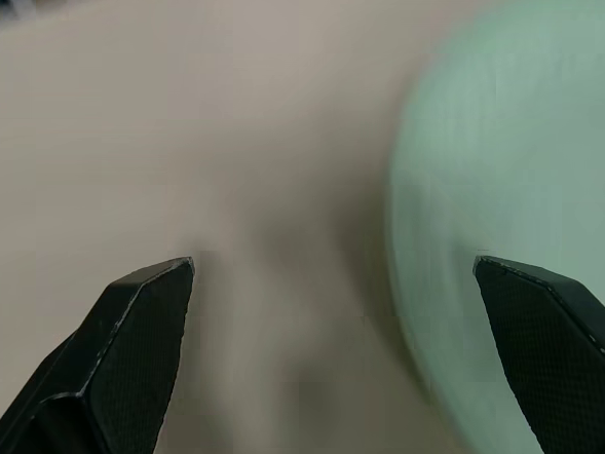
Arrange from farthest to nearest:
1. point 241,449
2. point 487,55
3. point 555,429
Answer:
1. point 487,55
2. point 241,449
3. point 555,429

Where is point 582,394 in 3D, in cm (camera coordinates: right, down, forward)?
(4.6, 2.7, 6.5)

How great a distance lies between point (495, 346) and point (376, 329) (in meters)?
0.03

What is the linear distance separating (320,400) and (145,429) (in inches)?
1.74

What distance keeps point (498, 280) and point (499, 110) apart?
6.5 cm

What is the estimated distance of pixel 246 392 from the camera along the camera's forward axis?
99mm

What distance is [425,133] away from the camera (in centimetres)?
12.1

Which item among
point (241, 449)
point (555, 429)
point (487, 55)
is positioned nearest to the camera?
point (555, 429)

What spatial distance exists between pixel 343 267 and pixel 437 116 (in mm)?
56

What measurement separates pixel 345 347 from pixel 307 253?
27 millimetres

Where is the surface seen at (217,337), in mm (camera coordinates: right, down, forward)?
(-22, 28, 103)

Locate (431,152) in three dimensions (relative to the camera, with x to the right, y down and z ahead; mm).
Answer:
(38, -22, 119)

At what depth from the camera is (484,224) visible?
0.376ft

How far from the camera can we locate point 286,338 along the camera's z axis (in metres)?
0.10

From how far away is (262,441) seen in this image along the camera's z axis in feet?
0.31

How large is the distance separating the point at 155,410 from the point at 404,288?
2.59 inches

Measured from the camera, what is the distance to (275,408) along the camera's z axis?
98mm

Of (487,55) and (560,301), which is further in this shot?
(487,55)

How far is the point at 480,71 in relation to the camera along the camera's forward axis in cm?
13.6

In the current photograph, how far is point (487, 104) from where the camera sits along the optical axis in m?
0.13

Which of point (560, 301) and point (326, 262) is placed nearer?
point (560, 301)

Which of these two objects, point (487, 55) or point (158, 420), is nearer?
point (158, 420)

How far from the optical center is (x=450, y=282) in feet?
0.35
